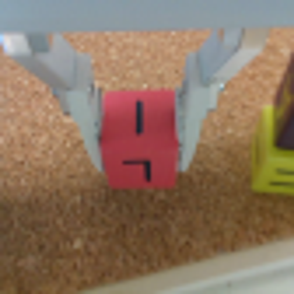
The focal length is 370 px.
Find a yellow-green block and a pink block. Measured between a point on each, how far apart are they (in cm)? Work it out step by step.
Yellow-green block: at (274, 166), depth ~ 17.9 cm
Pink block: at (138, 145), depth ~ 16.7 cm
Offset in the image plane ~ 6.6 cm
Depth offset = 17.9 - 16.7 = 1.2 cm
Straight-line distance = sqrt(offset in the image plane**2 + depth offset**2) = sqrt(6.6**2 + 1.2**2) = 6.7 cm
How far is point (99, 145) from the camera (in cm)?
17.0
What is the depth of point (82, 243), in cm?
19.2
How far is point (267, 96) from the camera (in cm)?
24.2
